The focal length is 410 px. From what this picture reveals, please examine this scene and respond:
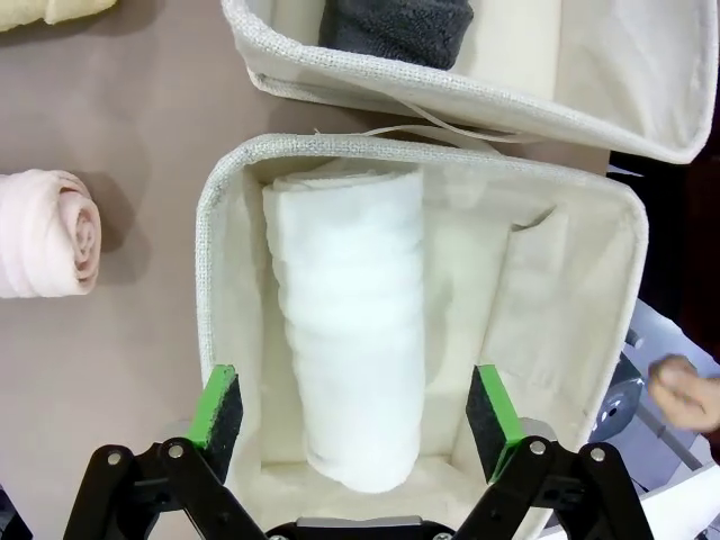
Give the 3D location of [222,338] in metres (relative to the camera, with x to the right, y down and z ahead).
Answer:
(-0.058, 0.025, 0.163)

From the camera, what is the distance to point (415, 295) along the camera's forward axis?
0.659 feet

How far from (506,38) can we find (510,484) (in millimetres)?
268

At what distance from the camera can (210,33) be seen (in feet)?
0.683

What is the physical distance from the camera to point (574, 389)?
24.3 centimetres

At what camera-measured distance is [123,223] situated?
0.238m

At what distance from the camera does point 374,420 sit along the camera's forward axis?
0.715ft

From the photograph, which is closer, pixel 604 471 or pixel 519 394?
pixel 604 471

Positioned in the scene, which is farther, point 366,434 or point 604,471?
point 366,434

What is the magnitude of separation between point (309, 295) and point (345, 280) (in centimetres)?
2.0

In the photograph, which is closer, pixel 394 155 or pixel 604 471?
pixel 604 471

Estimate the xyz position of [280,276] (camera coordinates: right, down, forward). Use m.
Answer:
(-0.041, -0.001, 0.204)

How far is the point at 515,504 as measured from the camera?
0.246 ft

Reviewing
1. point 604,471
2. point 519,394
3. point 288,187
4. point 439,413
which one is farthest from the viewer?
point 439,413

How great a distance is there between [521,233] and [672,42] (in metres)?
0.169

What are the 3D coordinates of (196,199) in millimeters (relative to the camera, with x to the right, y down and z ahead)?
(-105, -50, 242)

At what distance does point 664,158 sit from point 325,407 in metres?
0.217

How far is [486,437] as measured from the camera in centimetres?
11.4

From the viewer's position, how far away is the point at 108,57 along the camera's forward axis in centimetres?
19.9

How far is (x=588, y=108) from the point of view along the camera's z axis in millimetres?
213

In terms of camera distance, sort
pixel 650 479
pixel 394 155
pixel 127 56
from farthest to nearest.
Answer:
1. pixel 650 479
2. pixel 127 56
3. pixel 394 155

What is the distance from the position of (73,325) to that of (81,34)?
209mm

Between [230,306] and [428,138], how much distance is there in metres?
0.158
